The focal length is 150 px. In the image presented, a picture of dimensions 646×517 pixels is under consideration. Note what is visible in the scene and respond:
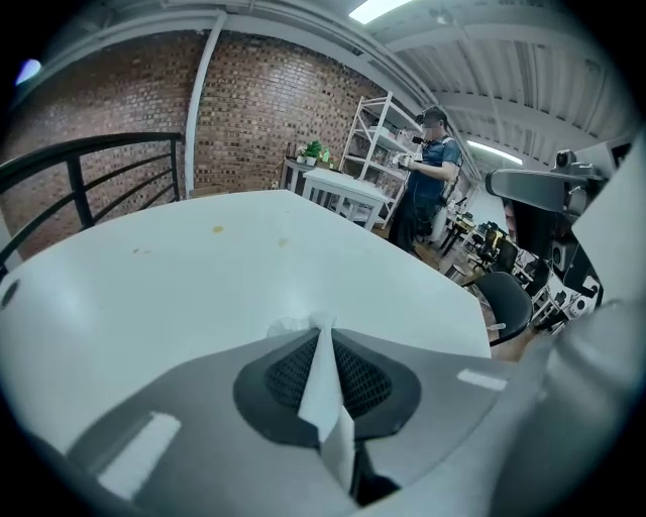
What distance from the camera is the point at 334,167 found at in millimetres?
2205

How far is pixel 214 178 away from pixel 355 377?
92.55 inches

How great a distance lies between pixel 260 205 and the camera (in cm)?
31.3

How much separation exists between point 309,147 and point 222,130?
1.113m

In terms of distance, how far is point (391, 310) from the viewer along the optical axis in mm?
158

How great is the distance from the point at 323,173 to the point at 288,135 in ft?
3.604

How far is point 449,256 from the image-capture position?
2685 millimetres

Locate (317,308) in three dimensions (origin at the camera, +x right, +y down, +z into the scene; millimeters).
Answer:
(-3, 51, 140)

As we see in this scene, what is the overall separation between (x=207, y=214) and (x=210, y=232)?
0.068 m

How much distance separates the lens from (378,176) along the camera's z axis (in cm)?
264.5

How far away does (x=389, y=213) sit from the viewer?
104.88 inches

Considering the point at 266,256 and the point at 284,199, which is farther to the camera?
the point at 284,199

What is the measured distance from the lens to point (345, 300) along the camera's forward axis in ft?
0.515

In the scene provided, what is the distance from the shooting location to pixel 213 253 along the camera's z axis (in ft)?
0.528

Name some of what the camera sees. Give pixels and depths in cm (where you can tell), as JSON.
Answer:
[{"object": "tissue", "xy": [326, 388]}, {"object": "tabletop", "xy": [181, 282], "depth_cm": 11.8}, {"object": "person", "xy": [429, 173]}]

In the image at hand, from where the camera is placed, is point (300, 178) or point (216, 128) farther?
point (300, 178)

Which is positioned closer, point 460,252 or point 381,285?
point 381,285

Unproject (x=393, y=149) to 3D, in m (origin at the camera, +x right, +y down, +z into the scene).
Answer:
(1.263, -1.835, 2.196)
